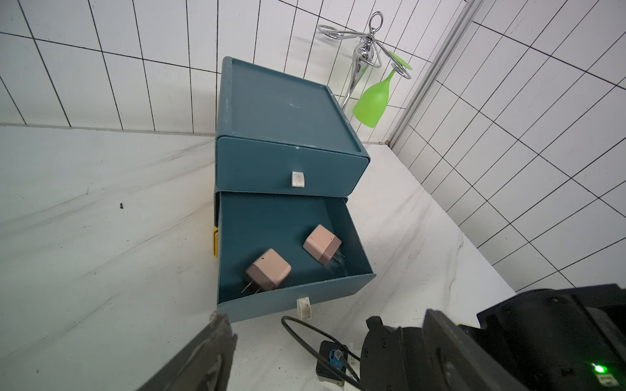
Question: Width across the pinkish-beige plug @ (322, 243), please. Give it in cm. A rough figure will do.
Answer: 5

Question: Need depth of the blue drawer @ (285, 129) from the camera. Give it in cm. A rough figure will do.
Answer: 27

